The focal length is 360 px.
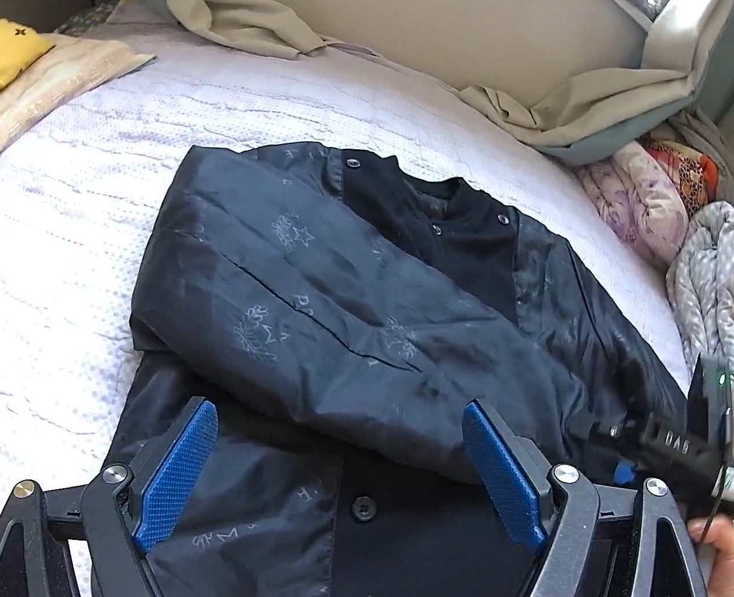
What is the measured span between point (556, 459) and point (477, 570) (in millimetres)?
108

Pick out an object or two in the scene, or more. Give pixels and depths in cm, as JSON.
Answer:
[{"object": "dark jacket", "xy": [348, 319], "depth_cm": 22.1}]

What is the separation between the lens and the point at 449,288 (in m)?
0.280

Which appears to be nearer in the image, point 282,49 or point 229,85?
point 229,85

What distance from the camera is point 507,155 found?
0.628 metres

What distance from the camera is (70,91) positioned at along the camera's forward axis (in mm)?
315

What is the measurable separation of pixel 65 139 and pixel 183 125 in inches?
6.43

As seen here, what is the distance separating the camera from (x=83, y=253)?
0.736 ft

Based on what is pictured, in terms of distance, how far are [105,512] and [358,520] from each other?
159mm

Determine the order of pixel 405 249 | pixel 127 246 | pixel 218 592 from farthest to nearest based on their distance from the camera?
pixel 405 249
pixel 127 246
pixel 218 592

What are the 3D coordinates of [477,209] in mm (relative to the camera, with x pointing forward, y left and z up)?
(406, -135, 107)

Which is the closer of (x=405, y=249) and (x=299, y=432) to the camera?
(x=299, y=432)

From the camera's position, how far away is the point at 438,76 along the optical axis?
786 millimetres

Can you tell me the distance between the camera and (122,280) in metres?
0.227

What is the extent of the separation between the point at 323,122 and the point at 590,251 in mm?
476

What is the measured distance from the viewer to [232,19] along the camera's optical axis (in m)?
0.541

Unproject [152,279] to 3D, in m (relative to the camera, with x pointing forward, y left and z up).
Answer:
(0.183, 0.127, 0.012)

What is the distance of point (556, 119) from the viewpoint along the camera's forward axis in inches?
29.55
